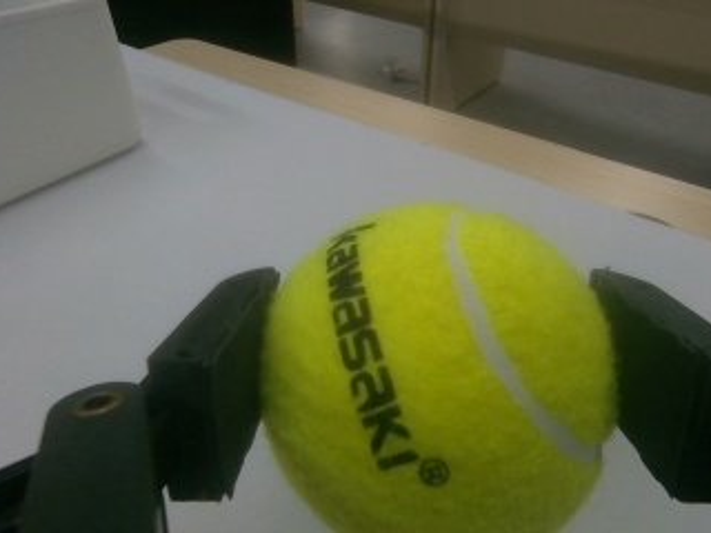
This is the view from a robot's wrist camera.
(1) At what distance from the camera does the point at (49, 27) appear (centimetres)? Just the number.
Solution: 26.6
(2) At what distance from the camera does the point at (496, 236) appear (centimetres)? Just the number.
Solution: 7.9
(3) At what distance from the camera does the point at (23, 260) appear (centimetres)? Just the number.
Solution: 25.6
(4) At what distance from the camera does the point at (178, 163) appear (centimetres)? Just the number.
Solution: 32.5
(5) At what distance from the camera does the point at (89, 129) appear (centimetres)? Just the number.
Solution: 30.6
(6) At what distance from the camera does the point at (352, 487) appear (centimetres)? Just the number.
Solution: 7.2
